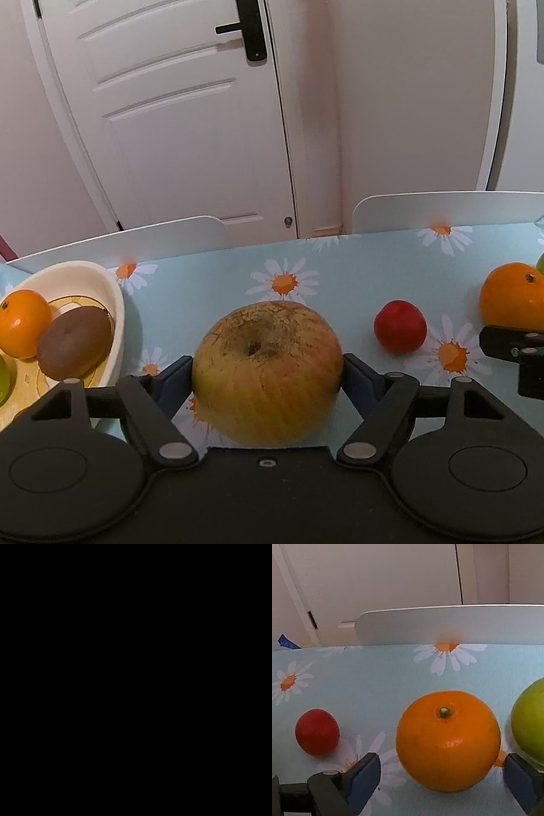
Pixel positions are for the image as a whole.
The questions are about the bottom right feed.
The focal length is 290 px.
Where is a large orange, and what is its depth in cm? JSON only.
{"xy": [448, 741], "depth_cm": 14.2}
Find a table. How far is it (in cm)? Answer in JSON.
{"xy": [378, 688], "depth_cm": 23.0}
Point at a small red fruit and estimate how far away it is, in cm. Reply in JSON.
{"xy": [317, 732], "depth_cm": 18.0}
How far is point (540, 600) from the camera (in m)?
0.331
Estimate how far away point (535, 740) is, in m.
0.145
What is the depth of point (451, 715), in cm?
14.8
